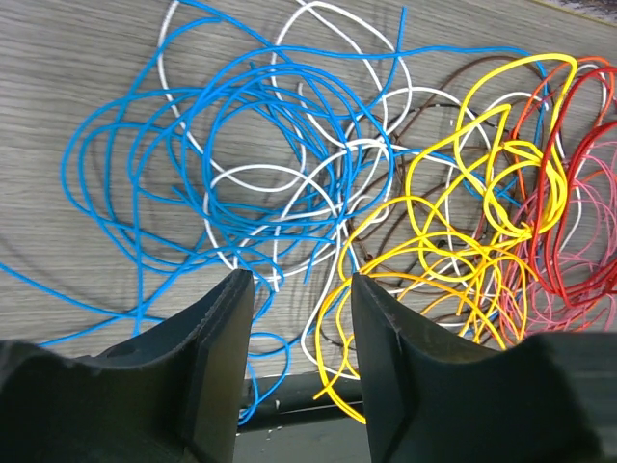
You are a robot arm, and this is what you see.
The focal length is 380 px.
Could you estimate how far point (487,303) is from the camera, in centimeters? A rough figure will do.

about 28 centimeters

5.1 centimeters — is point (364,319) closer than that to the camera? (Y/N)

N

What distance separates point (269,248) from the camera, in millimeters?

about 211 millimeters

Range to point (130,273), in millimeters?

about 192 millimeters

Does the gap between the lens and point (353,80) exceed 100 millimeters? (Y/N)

Y

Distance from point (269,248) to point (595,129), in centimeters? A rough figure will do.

about 24 centimeters

